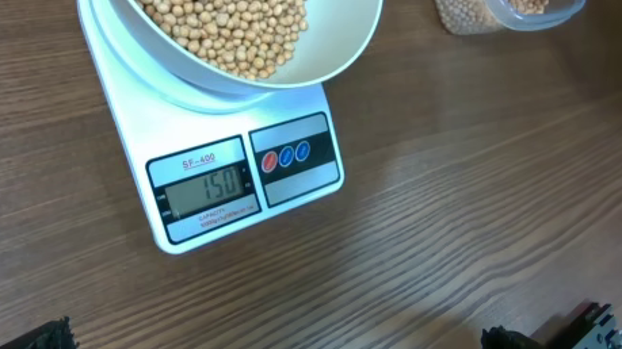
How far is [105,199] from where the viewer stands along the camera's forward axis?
0.265 m

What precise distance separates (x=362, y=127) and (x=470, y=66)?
0.166 metres

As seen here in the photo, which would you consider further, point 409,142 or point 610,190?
point 610,190

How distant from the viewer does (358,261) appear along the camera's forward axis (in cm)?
36.2

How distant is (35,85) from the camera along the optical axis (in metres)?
0.253

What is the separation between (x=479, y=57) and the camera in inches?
18.80

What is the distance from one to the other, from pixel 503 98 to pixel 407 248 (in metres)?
0.218

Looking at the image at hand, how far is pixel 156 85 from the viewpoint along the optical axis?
0.257m

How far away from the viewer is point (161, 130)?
267 millimetres

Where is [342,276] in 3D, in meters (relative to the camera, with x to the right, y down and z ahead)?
(0.025, 0.082, 0.352)

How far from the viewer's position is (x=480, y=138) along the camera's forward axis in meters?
0.463

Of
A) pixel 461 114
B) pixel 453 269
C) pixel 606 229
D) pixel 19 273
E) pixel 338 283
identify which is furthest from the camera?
pixel 606 229

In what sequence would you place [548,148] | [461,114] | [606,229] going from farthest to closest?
1. [606,229]
2. [548,148]
3. [461,114]

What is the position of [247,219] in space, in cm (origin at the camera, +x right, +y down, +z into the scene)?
(-4.4, 3.1, 29.9)

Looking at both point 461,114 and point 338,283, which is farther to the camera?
point 461,114

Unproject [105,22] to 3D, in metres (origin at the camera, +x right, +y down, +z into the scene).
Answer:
(-0.115, -0.085, 0.243)

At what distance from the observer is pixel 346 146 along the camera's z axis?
37.0 cm

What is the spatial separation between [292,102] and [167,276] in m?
0.148

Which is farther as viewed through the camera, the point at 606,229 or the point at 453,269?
the point at 606,229

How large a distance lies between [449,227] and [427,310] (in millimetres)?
81

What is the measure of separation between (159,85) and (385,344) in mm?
270

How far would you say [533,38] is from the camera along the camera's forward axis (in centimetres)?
53.8

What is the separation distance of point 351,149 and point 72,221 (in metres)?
0.218
